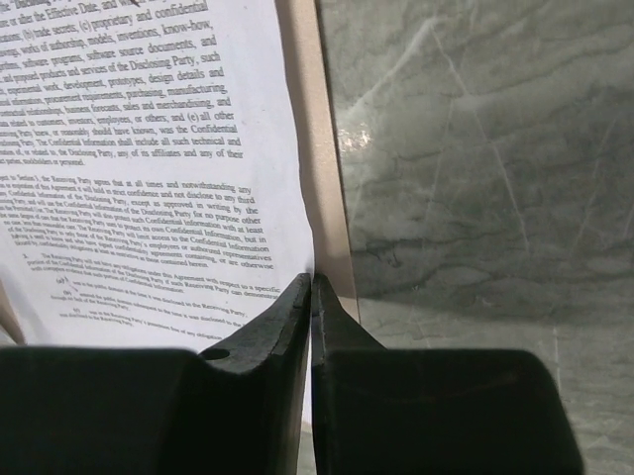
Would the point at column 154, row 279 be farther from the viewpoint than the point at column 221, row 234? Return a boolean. True
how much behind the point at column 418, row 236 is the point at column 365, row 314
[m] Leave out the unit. 0.028
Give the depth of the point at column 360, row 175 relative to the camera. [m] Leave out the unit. 0.118
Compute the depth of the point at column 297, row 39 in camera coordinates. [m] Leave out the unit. 0.101
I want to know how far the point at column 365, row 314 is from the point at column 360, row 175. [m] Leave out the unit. 0.058
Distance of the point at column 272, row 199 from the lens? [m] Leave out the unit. 0.134
